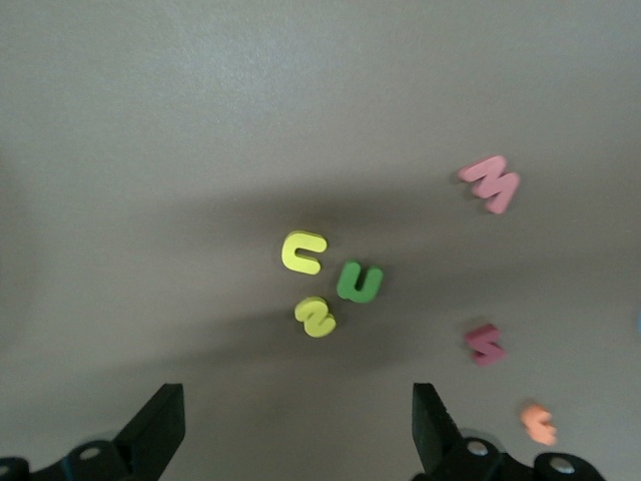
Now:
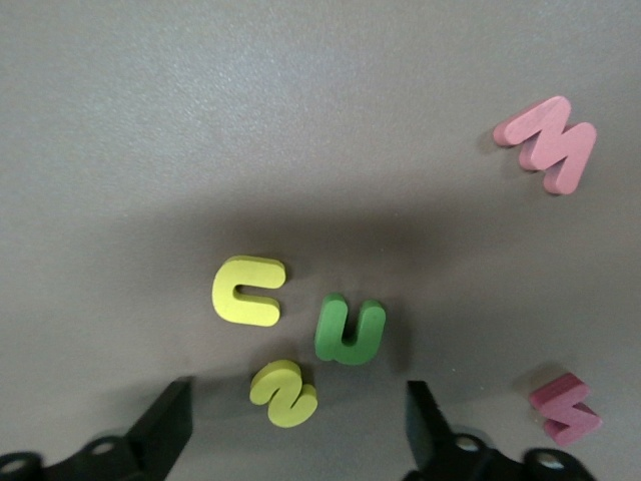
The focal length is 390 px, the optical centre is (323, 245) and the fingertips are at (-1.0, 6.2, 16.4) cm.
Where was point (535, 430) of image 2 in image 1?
[464, 356]
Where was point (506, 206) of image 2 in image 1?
[461, 217]
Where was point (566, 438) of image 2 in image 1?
[483, 362]
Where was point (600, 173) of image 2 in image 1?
[520, 203]
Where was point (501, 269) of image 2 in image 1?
[455, 253]
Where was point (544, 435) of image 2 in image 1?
[469, 360]
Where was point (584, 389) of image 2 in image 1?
[497, 332]
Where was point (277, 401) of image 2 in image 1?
[311, 320]
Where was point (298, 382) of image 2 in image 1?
[325, 309]
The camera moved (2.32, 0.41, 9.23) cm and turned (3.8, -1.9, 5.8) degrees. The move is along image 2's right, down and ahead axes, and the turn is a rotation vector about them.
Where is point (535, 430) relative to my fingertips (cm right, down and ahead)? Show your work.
In image 1: (464, 356)
Lens distortion: small
Without the rotation = (464, 356) rotated by (-3.8, 1.9, -5.8) degrees = (494, 370)
Parallax in y = 370 - 430 = -60 px
Pixels from centre = 370 - 245 = 125 px
Depth = (focal length · move down - pixels from centre · move ahead) / parallax = (390 · 0.41 - 125 · 9.23) / (-60) = (159.9 - 1153.75) / (-60) = -993.85 / (-60) = 16.6 cm
Right of the camera ≈ 9.2 cm
Down from the camera ≈ 8.0 cm
From the fingertips = (right, down, depth) - fingertips = (9.2, 8.0, 16.6) - (-1.0, 6.2, 16.4) = (10.2, 1.8, 0.2) cm
Between the fingers? no
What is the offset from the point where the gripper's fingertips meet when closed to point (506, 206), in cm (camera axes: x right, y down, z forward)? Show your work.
In image 1: (461, 217)
Lens distortion: small
Without the rotation = (461, 217) rotated by (-3.8, 1.9, -5.8) degrees = (473, 228)
Parallax in x = 473 - 506 = -33 px
Pixels from centre = 473 - 323 = 150 px
Depth = (focal length · move right - pixels from centre · move ahead) / parallax = (390 · 2.32 - 150 · 9.23) / (-33) = (904.8 - 1384.5) / (-33) = -479.7 / (-33) = 14.5 cm
Right of the camera = (x - centre x) · depth / focal length = (506 - 323) · 14.5 / 390 = 6.8 cm
Down from the camera = (y - centre y) · depth / focal length = (206 - 245) · 14.5 / 390 = -1.4 cm
From the fingertips = (right, down, depth) - fingertips = (6.8, -1.4, 14.5) - (-1.0, 6.2, 16.4) = (7.8, -7.6, -1.9) cm
Between the fingers? no
